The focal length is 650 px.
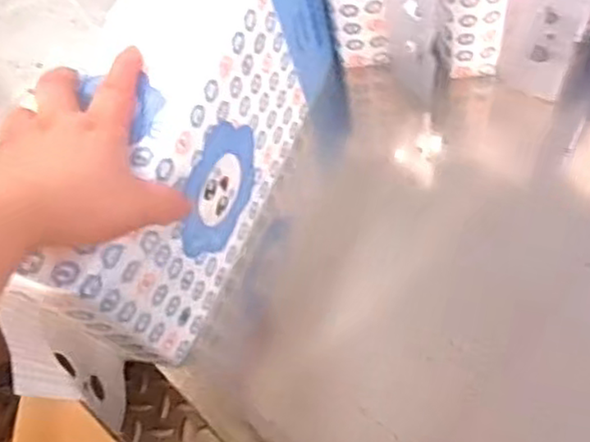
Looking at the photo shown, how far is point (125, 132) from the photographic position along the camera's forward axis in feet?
1.378

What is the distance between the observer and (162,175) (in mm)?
419

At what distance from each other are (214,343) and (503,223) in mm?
341

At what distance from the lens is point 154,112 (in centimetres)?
43.1

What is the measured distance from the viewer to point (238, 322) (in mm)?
587

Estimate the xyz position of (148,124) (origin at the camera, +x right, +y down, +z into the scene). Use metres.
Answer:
(-0.084, -0.059, 0.427)

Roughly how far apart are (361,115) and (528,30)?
0.205m

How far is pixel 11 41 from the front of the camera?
26.88 inches

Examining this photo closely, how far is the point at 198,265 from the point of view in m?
0.494

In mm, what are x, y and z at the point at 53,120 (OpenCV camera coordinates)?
(-131, -58, 412)

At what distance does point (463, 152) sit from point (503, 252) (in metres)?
0.122

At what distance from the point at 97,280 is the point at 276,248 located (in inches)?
9.68

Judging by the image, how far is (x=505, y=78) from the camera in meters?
0.578

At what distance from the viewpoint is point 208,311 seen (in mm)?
529

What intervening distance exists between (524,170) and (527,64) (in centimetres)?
15.5

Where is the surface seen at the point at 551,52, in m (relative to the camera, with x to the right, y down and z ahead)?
(0.212, -0.139, 0.500)

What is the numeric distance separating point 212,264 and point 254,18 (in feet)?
0.598

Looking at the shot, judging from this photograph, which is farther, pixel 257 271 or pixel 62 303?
pixel 257 271

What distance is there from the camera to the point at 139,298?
1.443 feet
